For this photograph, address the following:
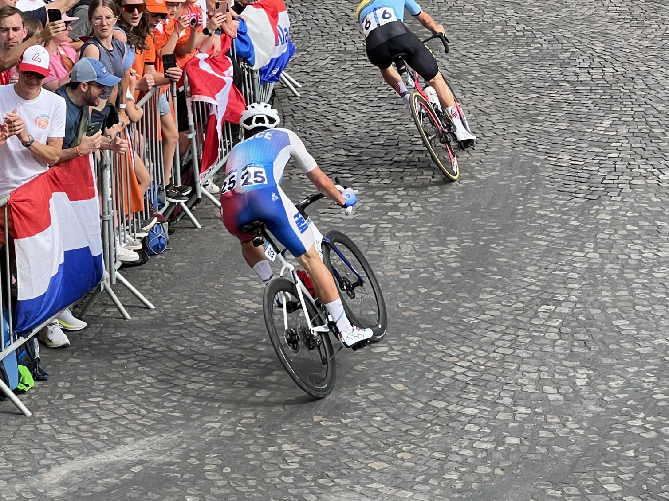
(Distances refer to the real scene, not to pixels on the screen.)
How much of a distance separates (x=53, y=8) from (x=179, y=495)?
4.92 m

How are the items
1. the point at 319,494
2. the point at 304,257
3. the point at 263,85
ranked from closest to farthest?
the point at 319,494 → the point at 304,257 → the point at 263,85

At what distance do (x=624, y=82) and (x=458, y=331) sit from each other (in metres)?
5.37

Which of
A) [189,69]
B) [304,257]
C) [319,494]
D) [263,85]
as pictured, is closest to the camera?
[319,494]

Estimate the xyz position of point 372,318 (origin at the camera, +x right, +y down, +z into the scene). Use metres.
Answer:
(0.23, 0.41, 9.37)

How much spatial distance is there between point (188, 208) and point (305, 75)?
3406mm

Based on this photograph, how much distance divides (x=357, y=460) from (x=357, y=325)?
1407 millimetres

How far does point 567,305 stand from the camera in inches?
382

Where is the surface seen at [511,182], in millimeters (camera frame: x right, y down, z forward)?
(1354, -520, 11794)

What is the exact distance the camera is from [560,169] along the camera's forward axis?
1202 centimetres

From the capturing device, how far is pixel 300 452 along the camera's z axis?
26.1 ft

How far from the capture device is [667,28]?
15598mm

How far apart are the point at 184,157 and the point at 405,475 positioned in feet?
14.8

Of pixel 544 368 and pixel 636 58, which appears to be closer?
pixel 544 368

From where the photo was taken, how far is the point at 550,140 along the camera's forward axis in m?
12.6

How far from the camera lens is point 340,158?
12.4 meters

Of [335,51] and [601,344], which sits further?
[335,51]

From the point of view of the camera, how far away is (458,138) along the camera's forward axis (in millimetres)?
12208

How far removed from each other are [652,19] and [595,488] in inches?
365

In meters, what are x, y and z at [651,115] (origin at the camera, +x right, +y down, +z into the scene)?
(2.70, -1.15, 13.13)

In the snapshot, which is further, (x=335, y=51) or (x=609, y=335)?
(x=335, y=51)

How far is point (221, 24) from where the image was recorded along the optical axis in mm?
11652

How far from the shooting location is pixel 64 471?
7709 mm
